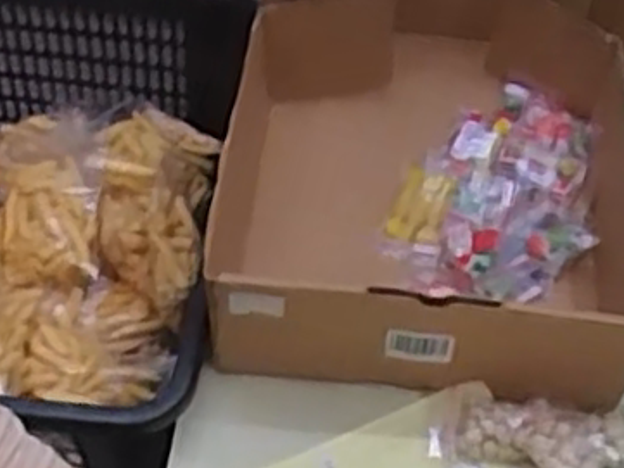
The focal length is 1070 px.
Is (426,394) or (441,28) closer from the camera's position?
(426,394)

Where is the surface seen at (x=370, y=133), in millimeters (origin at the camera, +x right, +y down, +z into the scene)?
(48, -81, 862)

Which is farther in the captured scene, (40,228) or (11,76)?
(11,76)

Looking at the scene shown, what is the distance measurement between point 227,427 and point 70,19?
428 millimetres

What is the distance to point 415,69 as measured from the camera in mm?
884

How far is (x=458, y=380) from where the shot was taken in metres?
0.690

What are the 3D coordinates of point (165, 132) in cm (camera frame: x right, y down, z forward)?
(-13.3, -9.3, 96.8)

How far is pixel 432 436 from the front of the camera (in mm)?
675

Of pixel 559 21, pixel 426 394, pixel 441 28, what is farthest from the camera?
pixel 441 28

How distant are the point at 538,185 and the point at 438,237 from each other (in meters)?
0.090

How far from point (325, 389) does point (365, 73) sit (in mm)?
289

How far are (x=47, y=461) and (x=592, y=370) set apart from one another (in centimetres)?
32.5

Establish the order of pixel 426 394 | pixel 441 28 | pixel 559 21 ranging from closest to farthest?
pixel 426 394 → pixel 559 21 → pixel 441 28

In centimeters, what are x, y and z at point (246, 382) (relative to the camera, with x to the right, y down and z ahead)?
(-4.2, 9.6, 69.9)

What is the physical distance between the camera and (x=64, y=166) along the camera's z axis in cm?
87.9

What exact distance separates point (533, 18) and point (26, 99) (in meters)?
0.468

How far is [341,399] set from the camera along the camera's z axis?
697 millimetres

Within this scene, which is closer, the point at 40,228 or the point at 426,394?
the point at 426,394

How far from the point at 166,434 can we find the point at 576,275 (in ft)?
1.035

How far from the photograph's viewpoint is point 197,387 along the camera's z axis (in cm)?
68.3

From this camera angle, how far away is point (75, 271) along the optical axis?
83.0 cm

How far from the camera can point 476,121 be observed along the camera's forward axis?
2.748 feet

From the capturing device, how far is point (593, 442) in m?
0.656
